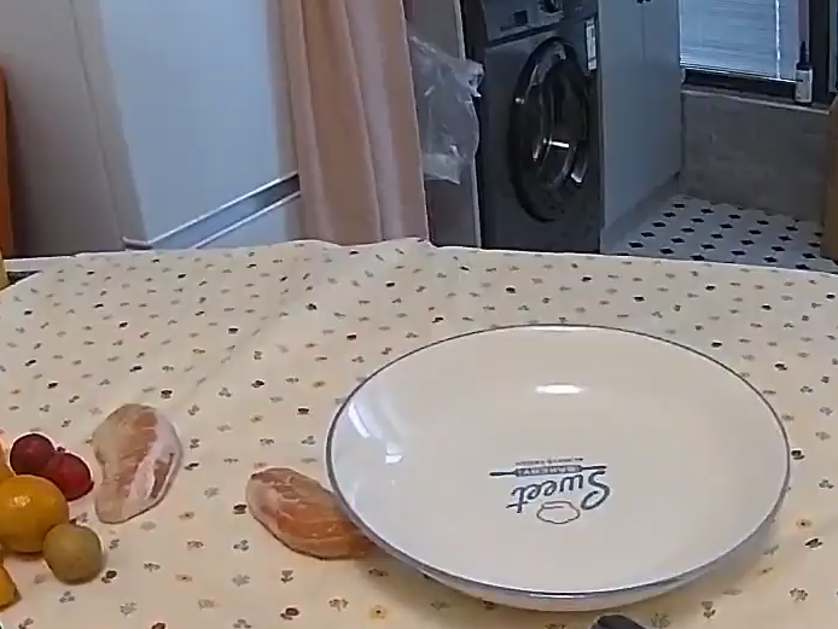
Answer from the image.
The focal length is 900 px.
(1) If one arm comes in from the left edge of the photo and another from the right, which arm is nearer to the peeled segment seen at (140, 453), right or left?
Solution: left
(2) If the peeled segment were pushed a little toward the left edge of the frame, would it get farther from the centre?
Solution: yes
